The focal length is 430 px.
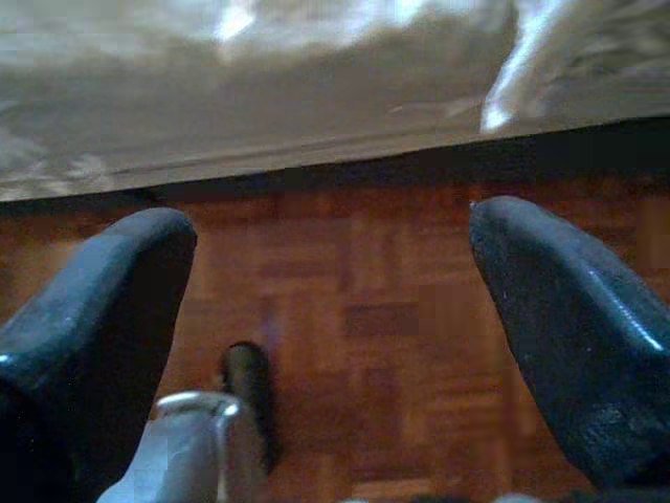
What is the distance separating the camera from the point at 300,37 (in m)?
0.286

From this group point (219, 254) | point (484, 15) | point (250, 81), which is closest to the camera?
point (484, 15)

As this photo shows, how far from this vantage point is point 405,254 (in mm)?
683

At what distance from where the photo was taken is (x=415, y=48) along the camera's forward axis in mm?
298

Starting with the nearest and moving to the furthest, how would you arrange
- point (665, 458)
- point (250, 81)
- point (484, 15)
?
point (665, 458) < point (484, 15) < point (250, 81)

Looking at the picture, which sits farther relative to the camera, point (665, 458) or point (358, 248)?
point (358, 248)

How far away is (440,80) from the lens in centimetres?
32.6

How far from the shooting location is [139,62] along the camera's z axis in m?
0.299

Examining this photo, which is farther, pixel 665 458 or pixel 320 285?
pixel 320 285

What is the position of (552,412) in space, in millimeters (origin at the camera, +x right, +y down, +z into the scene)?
(38, 29, 72)

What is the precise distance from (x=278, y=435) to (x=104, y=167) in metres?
0.475

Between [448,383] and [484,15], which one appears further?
[448,383]

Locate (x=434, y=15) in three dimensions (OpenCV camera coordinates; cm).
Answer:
(6.6, -15.1, 27.4)

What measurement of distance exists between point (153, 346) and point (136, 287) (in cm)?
1.4

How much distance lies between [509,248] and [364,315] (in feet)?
1.987

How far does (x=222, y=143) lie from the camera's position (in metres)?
0.405

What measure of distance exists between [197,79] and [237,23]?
2.32 inches

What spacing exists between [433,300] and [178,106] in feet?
1.611

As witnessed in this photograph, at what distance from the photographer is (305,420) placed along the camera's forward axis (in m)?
0.674

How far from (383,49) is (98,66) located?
20.4 cm

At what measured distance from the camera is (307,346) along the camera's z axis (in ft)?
2.219

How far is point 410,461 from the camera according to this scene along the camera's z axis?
68.0cm

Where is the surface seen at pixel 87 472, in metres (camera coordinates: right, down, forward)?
(-0.037, 0.034, 0.063)
